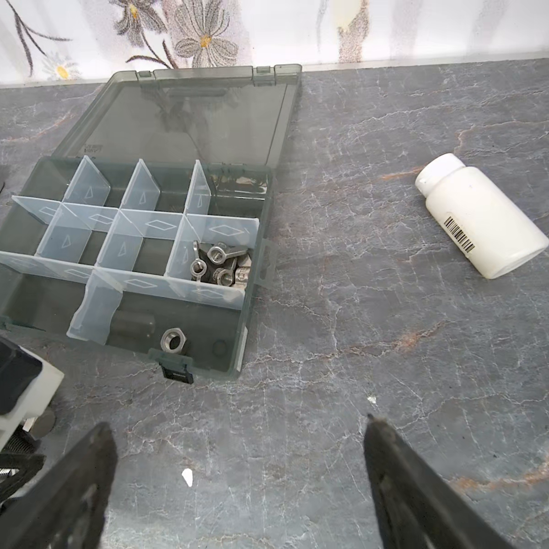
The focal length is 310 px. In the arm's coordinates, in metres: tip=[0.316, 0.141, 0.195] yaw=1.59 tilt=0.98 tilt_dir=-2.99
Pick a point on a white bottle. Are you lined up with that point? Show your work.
White bottle: pixel (481, 216)
Where the gripper would land, going straight down: (280, 447)
Offset right in the image ≈ 0.179 m
Offset up in the image ≈ 0.157 m
Image right, in the arm's axes = (cos(yaw), sin(yaw)) = (cos(1.59), sin(1.59)) = (-0.019, 1.000)
Image up, in the arm's axes = (-sin(yaw), cos(yaw)) = (-1.000, -0.019)
Move = offset right · image right + offset up · image up = 0.179 · (-0.019, 1.000) + 0.157 · (-1.000, -0.019) = (-0.160, 0.176) m
Goal = tip + move = (0.316, 0.141) + (-0.160, 0.176) = (0.156, 0.317) m
Distance to move = √((-0.160)² + 0.176²) = 0.238 m
Lined up (within 0.02 m)? 0.238 ≥ 0.02, so no
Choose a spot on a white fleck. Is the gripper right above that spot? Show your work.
White fleck: pixel (187, 477)
Where the gripper would land, going straight down: (280, 447)
Offset right in the image ≈ -0.077 m
Offset up in the image ≈ -0.021 m
Image right, in the arm's axes = (cos(yaw), sin(yaw)) = (cos(1.59), sin(1.59)) = (-0.019, 1.000)
Image up, in the arm's axes = (-sin(yaw), cos(yaw)) = (-1.000, -0.019)
Move = offset right · image right + offset up · image up = -0.077 · (-0.019, 1.000) + (-0.021) · (-1.000, -0.019) = (0.022, -0.077) m
Goal = tip + move = (0.316, 0.141) + (0.022, -0.077) = (0.338, 0.064) m
Distance to move = √(0.022² + (-0.077)²) = 0.080 m
Lined up (within 0.02 m)? 0.080 ≥ 0.02, so no
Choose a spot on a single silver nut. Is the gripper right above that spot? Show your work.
Single silver nut: pixel (174, 339)
Where the gripper would land, going straight down: (280, 447)
Offset right in the image ≈ -0.095 m
Offset up in the image ≈ 0.086 m
Image right, in the arm's axes = (cos(yaw), sin(yaw)) = (cos(1.59), sin(1.59)) = (-0.019, 1.000)
Image up, in the arm's axes = (-sin(yaw), cos(yaw)) = (-1.000, -0.019)
Move = offset right · image right + offset up · image up = -0.095 · (-0.019, 1.000) + 0.086 · (-1.000, -0.019) = (-0.084, -0.097) m
Goal = tip + move = (0.316, 0.141) + (-0.084, -0.097) = (0.232, 0.044) m
Distance to move = √((-0.084)² + (-0.097)²) = 0.128 m
Lined up (within 0.02 m)? 0.128 ≥ 0.02, so no
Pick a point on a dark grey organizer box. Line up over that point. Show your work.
Dark grey organizer box: pixel (25, 294)
Where the gripper would land, going straight down: (280, 447)
Offset right in the image ≈ -0.284 m
Offset up in the image ≈ 0.144 m
Image right, in the arm's axes = (cos(yaw), sin(yaw)) = (cos(1.59), sin(1.59)) = (-0.019, 1.000)
Image up, in the arm's axes = (-sin(yaw), cos(yaw)) = (-1.000, -0.019)
Move = offset right · image right + offset up · image up = -0.284 · (-0.019, 1.000) + 0.144 · (-1.000, -0.019) = (-0.139, -0.287) m
Goal = tip + move = (0.316, 0.141) + (-0.139, -0.287) = (0.177, -0.146) m
Distance to move = √((-0.139)² + (-0.287)²) = 0.319 m
Lined up before the move (within 0.02 m)? 0.319 ≥ 0.02, so no
